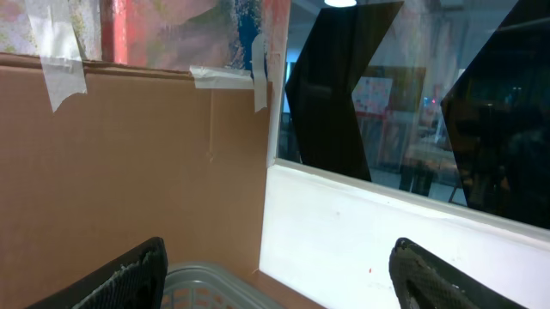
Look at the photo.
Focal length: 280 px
gap between jaw tips and the grey basket seen at (x=201, y=287)? Roughly is fine.
0.45 m
